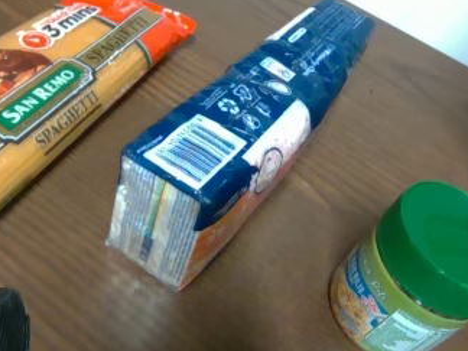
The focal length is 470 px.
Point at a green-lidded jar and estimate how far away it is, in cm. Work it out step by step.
Pixel: (421, 278)
Edges: (376, 230), (467, 322)
Apparent span = sqrt((467 - 376)^2 + (322 - 230)^2) = 129 px
True span: about 6.0 cm
Depth = focal length * true span / apparent span = 470 * 6.0 / 129 = 21.9 cm
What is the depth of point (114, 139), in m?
0.312
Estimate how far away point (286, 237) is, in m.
0.300
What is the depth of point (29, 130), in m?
0.255
